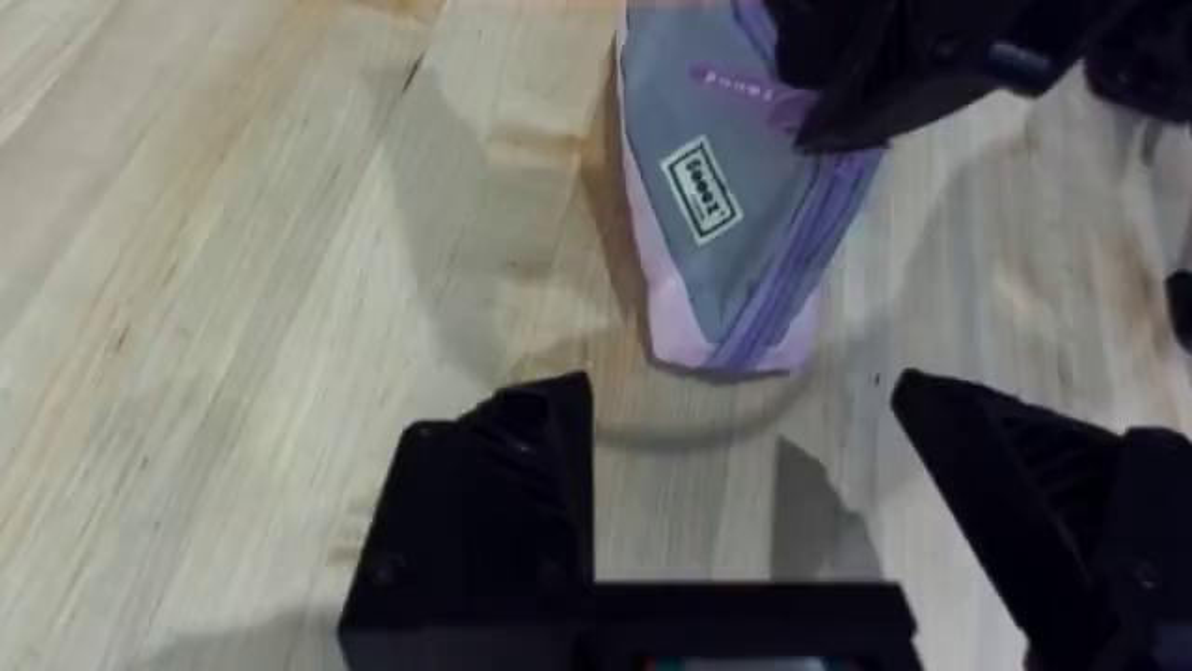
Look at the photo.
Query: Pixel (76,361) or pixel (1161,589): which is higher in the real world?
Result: pixel (1161,589)
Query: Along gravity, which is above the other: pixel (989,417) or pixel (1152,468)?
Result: pixel (1152,468)
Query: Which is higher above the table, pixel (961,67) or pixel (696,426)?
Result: pixel (961,67)
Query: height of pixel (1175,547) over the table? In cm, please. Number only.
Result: 16
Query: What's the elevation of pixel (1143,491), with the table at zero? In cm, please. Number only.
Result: 16
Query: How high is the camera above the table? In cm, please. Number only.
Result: 26
